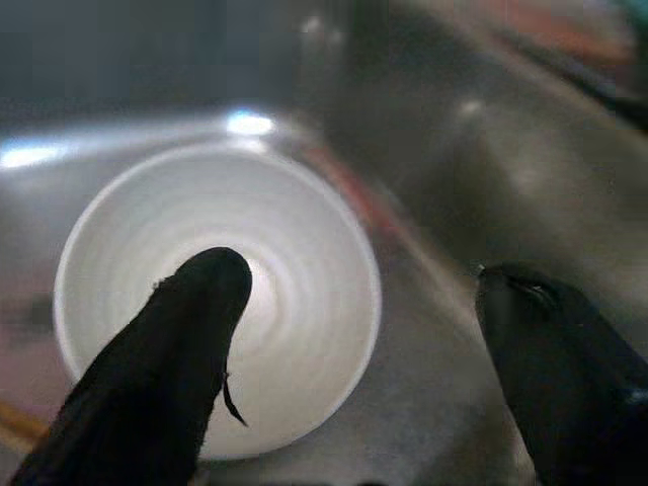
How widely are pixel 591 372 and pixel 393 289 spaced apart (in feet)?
0.75

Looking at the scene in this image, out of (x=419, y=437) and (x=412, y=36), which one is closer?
(x=419, y=437)

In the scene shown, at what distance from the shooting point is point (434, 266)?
30.3 centimetres

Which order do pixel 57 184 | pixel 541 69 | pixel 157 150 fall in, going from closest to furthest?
1. pixel 541 69
2. pixel 57 184
3. pixel 157 150

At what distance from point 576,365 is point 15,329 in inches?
9.61

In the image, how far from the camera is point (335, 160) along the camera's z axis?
0.35 metres

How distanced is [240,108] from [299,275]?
165 mm

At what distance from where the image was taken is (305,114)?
14.01 inches

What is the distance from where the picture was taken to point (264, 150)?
34.7 centimetres

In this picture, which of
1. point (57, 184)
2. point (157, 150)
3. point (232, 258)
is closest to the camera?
point (232, 258)

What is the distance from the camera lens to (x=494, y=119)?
252 millimetres

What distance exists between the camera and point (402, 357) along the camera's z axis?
0.26m

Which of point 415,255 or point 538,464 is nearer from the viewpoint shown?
point 538,464

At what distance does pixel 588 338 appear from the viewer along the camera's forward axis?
0.218ft

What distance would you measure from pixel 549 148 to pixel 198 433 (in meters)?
0.23

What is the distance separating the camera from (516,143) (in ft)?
0.80

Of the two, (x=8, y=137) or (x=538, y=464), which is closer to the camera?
(x=538, y=464)

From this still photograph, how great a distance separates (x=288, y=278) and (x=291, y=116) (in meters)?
0.16

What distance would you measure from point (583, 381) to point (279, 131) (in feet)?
1.07

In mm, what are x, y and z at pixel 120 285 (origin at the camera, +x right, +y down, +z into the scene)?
(-120, 23, 237)

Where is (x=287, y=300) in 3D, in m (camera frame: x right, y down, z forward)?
(-0.025, 0.034, 0.255)

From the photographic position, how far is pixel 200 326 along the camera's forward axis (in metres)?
0.07

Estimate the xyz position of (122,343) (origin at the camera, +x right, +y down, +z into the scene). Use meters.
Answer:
(-0.033, 0.016, 0.066)
